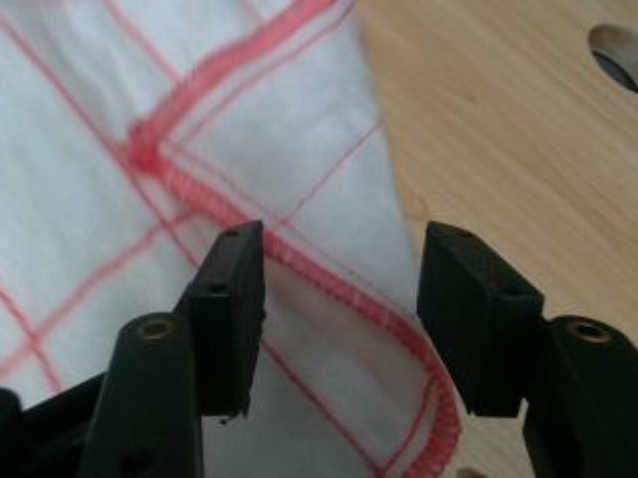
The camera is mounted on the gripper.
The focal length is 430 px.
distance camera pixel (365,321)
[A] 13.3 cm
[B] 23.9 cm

[A] 13.3 cm

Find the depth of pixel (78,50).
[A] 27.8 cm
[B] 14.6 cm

[B] 14.6 cm

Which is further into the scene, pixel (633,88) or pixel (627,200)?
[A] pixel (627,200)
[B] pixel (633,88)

[B] pixel (633,88)

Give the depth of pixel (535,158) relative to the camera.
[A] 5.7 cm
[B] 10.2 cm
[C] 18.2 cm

[C] 18.2 cm

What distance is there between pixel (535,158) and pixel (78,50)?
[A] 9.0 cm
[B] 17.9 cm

[B] 17.9 cm

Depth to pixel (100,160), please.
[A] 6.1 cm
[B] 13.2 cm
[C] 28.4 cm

[B] 13.2 cm

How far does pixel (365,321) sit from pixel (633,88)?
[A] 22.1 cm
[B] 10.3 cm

[A] 22.1 cm

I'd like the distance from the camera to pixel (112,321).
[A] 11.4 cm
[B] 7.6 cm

[A] 11.4 cm

